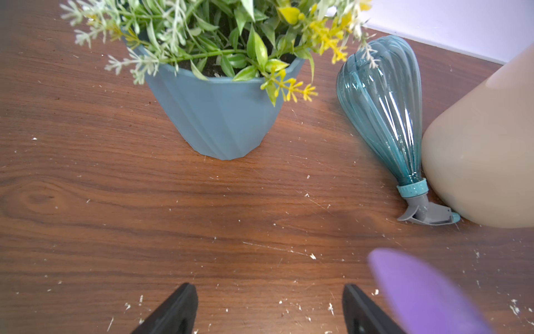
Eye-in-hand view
<question>Left or right: which way must the jaws travel to line up with the teal spray bottle at [383, 110]?</question>
<answer>It's right for the teal spray bottle at [383, 110].</answer>
<question>Gripper-frame vertical error to the teal spray bottle at [383, 110]? A rough figure will do.</question>
<answer>Looks like 6 cm up.</answer>
<question>The teal spray bottle at [383, 110]: how far in front of the fingers, along the direction the hand points? A rough figure will do.</question>
<answer>18 cm or so.</answer>
